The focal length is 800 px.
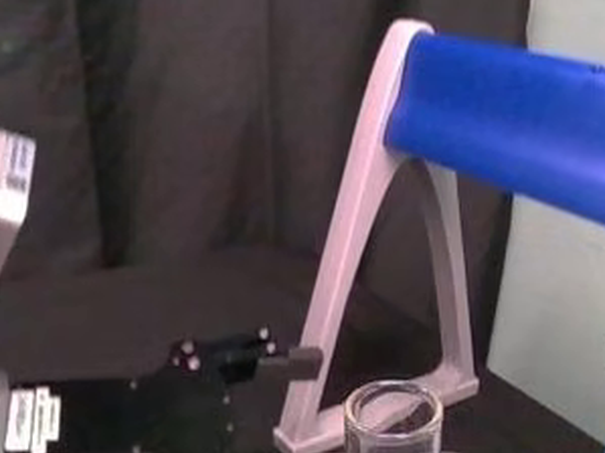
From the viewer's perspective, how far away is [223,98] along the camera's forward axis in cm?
81.5

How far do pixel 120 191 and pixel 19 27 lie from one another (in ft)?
0.633

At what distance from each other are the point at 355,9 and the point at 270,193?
217 mm

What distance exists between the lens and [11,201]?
0.824 feet

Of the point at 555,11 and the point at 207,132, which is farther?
the point at 555,11

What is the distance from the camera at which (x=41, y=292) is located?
76.6 cm

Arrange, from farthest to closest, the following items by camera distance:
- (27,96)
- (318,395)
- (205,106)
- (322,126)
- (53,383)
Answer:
(322,126), (205,106), (27,96), (318,395), (53,383)

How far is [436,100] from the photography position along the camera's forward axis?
448 mm

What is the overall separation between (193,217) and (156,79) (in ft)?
0.512

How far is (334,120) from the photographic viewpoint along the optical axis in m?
0.874

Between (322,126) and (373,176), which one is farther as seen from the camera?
(322,126)

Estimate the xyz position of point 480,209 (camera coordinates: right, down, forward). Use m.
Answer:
(0.228, -0.022, 1.012)

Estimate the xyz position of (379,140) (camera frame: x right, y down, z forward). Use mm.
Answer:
(47, -52, 480)

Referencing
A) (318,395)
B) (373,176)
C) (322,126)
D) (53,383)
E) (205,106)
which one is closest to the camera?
(53,383)

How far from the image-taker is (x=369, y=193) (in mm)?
492

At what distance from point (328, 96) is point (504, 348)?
47.6 centimetres

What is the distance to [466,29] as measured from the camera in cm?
88.0

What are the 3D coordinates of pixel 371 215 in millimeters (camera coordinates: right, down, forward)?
(43, -7, 499)

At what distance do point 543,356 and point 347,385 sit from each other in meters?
0.513

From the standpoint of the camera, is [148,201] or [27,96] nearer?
[27,96]

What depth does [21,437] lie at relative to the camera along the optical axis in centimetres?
34.0

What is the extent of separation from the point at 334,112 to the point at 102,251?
0.287m

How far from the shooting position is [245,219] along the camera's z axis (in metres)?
0.884
